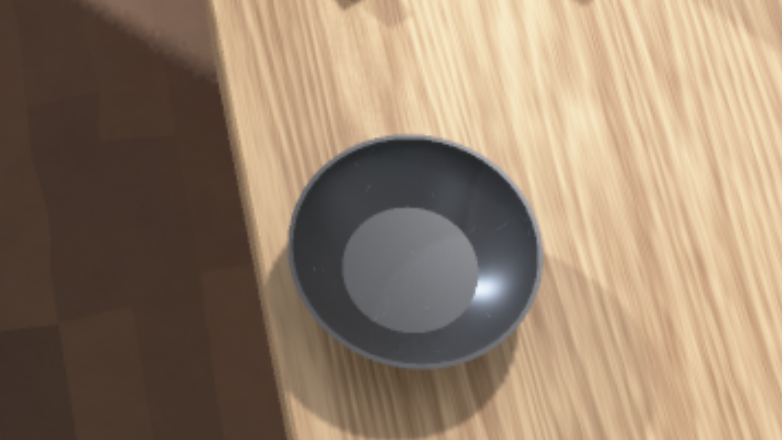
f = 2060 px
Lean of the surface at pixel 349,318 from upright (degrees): 53
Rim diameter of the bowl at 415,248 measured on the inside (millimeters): 102
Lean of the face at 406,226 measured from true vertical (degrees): 90
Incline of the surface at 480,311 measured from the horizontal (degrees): 36
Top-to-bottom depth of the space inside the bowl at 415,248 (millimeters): 22
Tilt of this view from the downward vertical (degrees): 25
